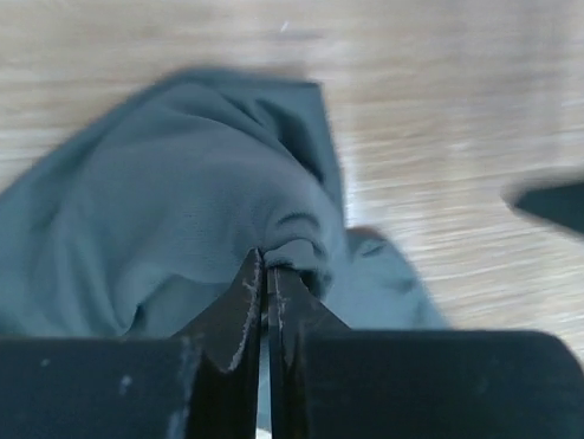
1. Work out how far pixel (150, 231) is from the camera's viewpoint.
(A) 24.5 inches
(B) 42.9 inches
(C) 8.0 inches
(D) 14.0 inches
(C)
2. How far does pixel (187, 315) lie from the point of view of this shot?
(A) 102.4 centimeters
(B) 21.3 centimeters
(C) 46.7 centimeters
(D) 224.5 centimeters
(B)
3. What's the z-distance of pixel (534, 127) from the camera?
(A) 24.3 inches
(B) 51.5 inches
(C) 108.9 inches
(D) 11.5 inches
(D)
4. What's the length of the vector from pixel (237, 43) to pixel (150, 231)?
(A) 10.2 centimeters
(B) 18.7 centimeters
(A)
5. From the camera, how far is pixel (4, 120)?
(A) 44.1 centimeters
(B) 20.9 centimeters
(B)
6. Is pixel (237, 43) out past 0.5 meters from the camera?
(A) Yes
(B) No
(B)
